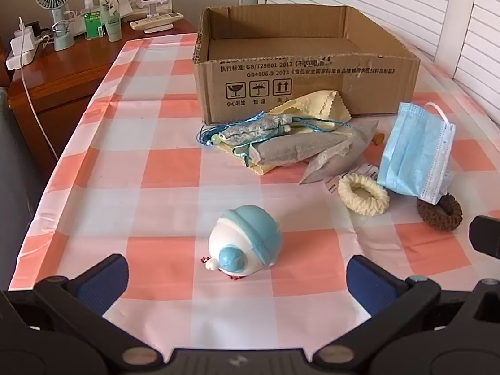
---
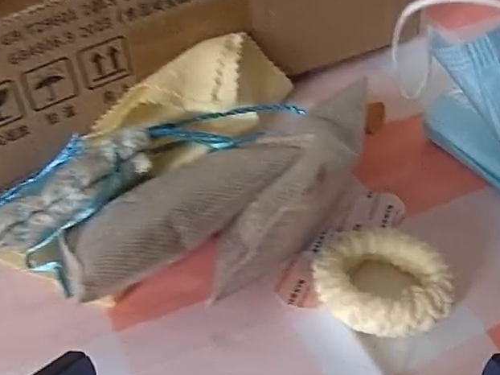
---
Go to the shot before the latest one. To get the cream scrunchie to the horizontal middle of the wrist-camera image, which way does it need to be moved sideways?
left
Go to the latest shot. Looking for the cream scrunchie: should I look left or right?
right
